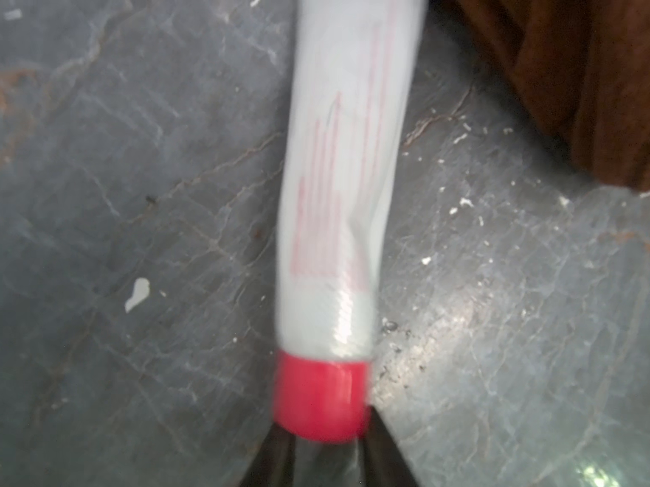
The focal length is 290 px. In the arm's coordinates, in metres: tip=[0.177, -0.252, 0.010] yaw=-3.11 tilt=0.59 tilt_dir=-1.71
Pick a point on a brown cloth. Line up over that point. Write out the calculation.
Brown cloth: at (621, 71)
Spot straight below the gripper: (326, 418)
Offset right in the picture ~ 0.073 m
Offset up in the picture ~ 0.093 m
Picture right, in the arm's axes = (cos(yaw), sin(yaw)) = (cos(-3.11), sin(-3.11)) = (-1.000, -0.032)
Picture up, in the arm's axes = (-sin(yaw), cos(yaw)) = (0.032, -1.000)
Move = offset right * picture right + offset up * picture up = 0.073 * (-1.000, -0.032) + 0.093 * (0.032, -1.000) = (-0.070, -0.095) m
New position = tip + move = (0.177, -0.252) + (-0.070, -0.095) = (0.107, -0.347) m
Distance to move = sqrt((-0.070)**2 + (-0.095)**2) = 0.118 m
Lined up to begin with (within 0.02 m)? 0.118 >= 0.02, so no
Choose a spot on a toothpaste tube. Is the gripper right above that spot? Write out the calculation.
Toothpaste tube: at (358, 39)
Spot straight below the gripper: (326, 418)
Offset right in the picture ~ 0.008 m
Offset up in the picture ~ 0.112 m
Picture right, in the arm's axes = (cos(yaw), sin(yaw)) = (cos(-3.11), sin(-3.11)) = (-1.000, -0.032)
Picture up, in the arm's axes = (-sin(yaw), cos(yaw)) = (0.032, -1.000)
Move = offset right * picture right + offset up * picture up = 0.008 * (-1.000, -0.032) + 0.112 * (0.032, -1.000) = (-0.004, -0.112) m
New position = tip + move = (0.177, -0.252) + (-0.004, -0.112) = (0.173, -0.364) m
Distance to move = sqrt((-0.004)**2 + (-0.112)**2) = 0.112 m
Lined up (within 0.02 m)? 0.112 >= 0.02, so no
